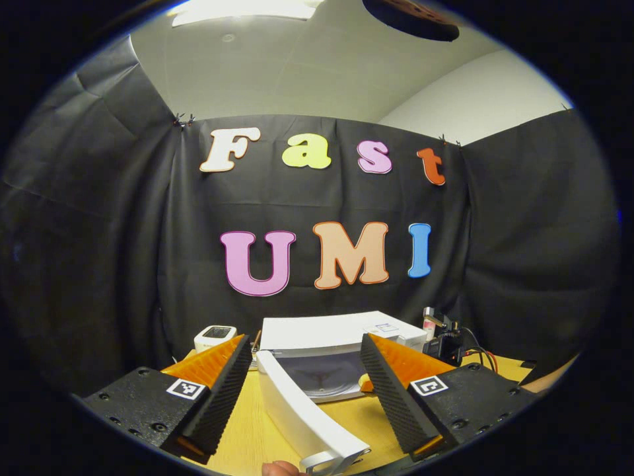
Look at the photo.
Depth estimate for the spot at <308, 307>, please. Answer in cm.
around 80.0 cm
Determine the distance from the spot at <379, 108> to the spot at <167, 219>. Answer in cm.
around 254.2 cm
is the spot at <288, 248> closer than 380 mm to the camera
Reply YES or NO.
NO
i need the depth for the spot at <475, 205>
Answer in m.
around 1.020 m
